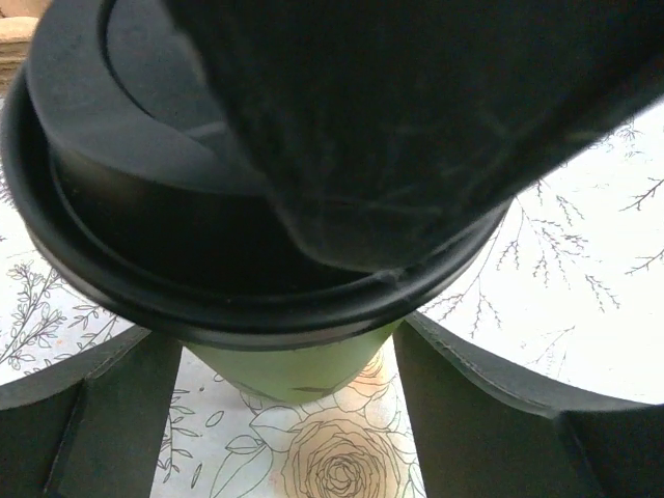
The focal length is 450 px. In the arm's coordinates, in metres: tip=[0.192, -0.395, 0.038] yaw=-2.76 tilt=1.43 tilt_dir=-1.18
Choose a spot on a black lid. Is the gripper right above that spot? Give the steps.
Black lid: at (157, 228)
Going straight down, the gripper lands at: (292, 340)
Error right in the picture ≈ -0.013 m
Error up in the picture ≈ -0.029 m, after correcting for the viewing angle (in raw pixels, the point is above the landing spot)
Picture right, in the arm's axes = (cos(yaw), sin(yaw)) = (cos(-2.76), sin(-2.76)) = (-0.928, -0.372)
Picture up, in the arm's axes = (-sin(yaw), cos(yaw)) = (0.372, -0.928)
Move = error right * picture right + error up * picture up = -0.013 * (-0.928, -0.372) + (-0.029) * (0.372, -0.928) = (0.001, 0.032) m
Goal = tip + move = (0.192, -0.395) + (0.001, 0.032) = (0.193, -0.363) m
Length of the move = sqrt(0.001^2 + 0.032^2) = 0.032 m
Lined up (within 0.02 m)? 0.032 >= 0.02, so no
